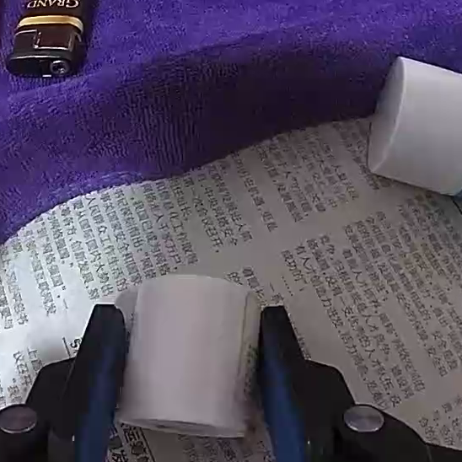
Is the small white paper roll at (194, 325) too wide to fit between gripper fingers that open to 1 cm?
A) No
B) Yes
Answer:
B
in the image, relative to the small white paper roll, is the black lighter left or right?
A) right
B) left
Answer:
B
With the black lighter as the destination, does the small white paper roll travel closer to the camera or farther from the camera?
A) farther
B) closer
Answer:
A
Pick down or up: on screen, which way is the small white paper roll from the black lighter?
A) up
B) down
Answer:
B
